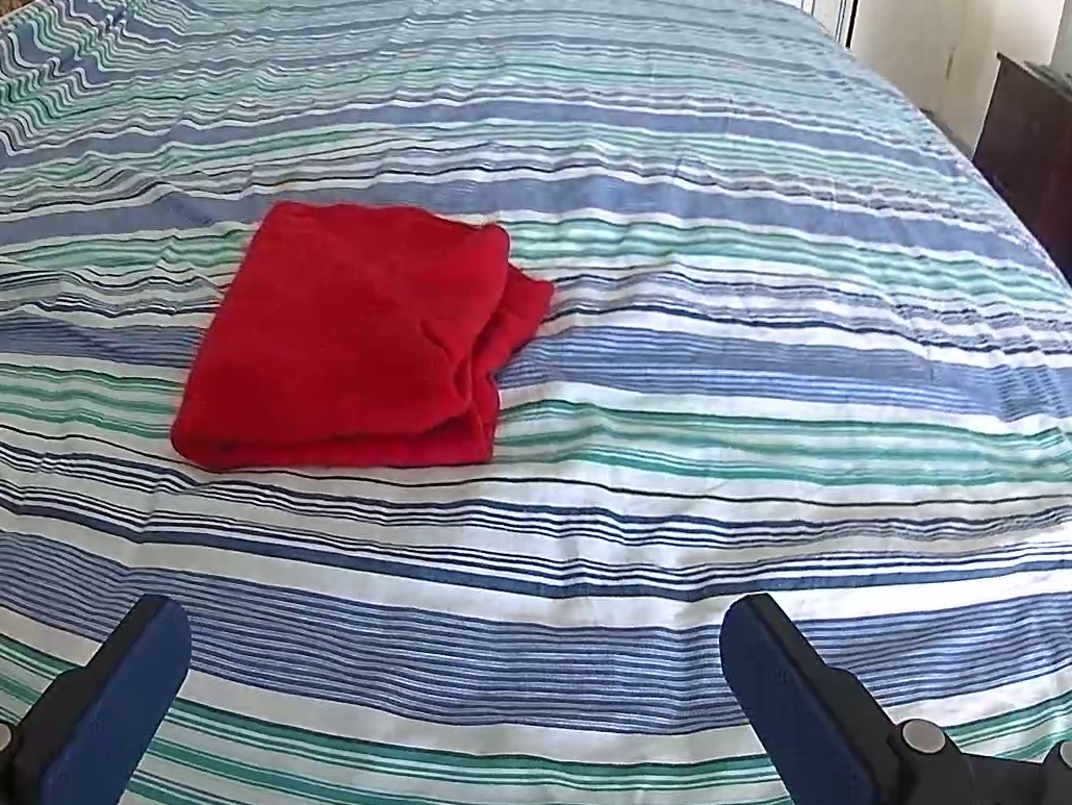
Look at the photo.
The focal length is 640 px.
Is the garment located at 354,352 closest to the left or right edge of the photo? Left.
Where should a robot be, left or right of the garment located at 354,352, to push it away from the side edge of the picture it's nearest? Left.
